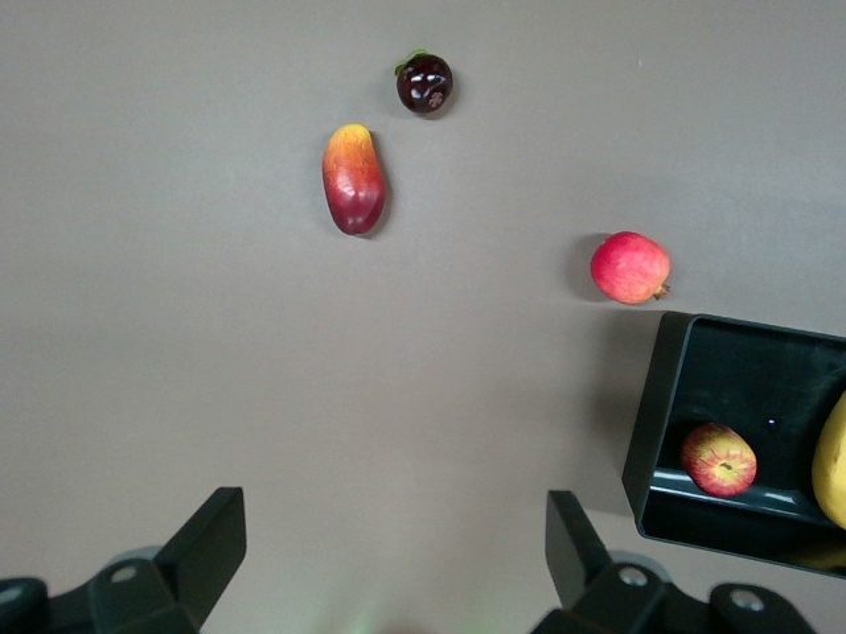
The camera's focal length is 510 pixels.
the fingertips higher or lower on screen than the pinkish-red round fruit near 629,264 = Lower.
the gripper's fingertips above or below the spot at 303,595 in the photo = Above.
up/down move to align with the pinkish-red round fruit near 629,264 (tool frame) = 0.090 m up.
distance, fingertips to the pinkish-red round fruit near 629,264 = 0.436 m.
